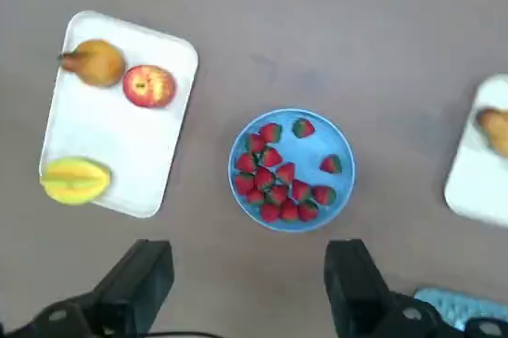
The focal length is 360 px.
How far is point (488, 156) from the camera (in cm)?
55.8
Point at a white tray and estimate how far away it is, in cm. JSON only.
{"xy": [93, 122], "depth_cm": 59.8}
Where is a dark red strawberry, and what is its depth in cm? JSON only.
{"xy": [323, 194], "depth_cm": 56.1}
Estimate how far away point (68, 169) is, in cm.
56.6
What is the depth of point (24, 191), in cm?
62.6
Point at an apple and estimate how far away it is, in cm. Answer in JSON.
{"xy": [148, 85], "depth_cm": 53.5}
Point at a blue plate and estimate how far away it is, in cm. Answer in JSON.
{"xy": [305, 152], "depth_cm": 57.4}
